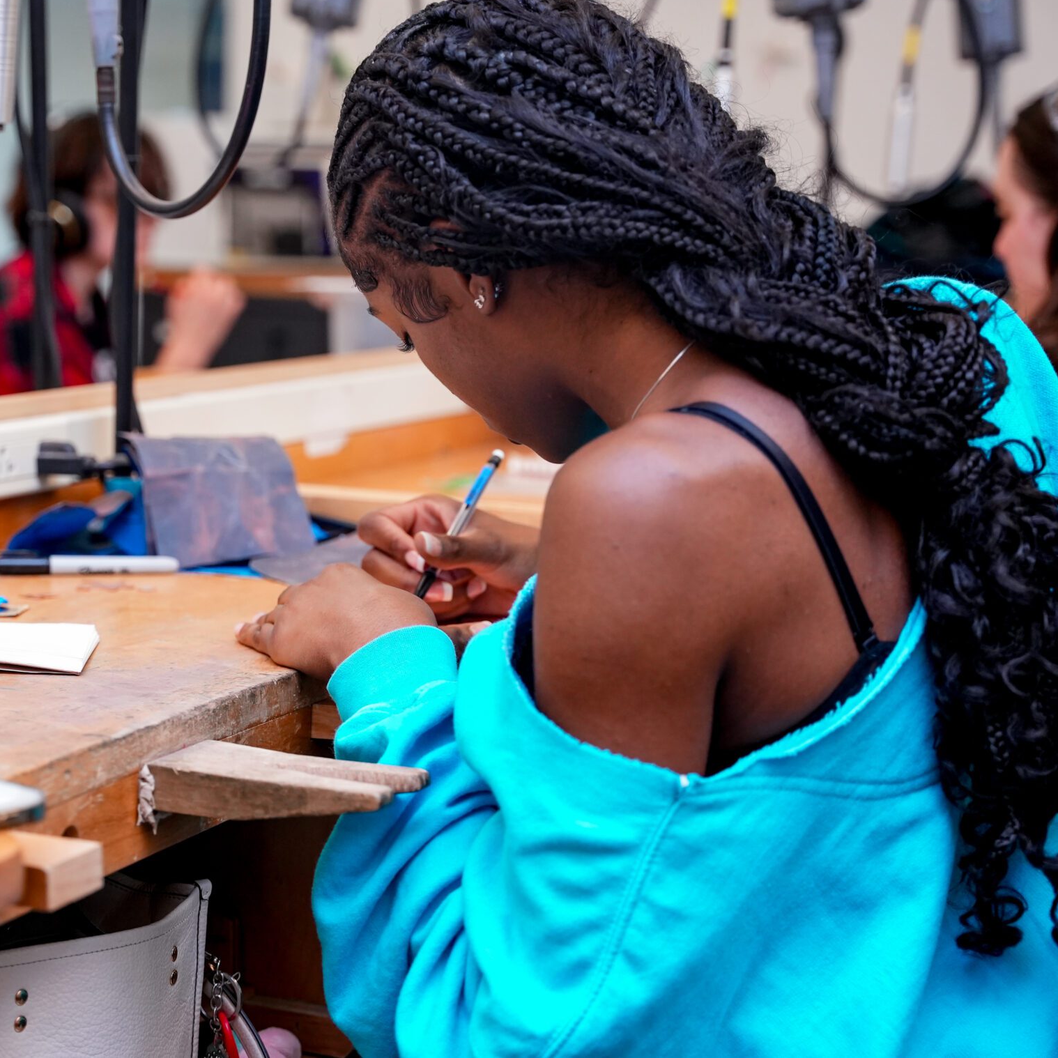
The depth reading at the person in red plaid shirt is 4.09m.
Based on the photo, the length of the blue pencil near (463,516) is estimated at 0.14m.
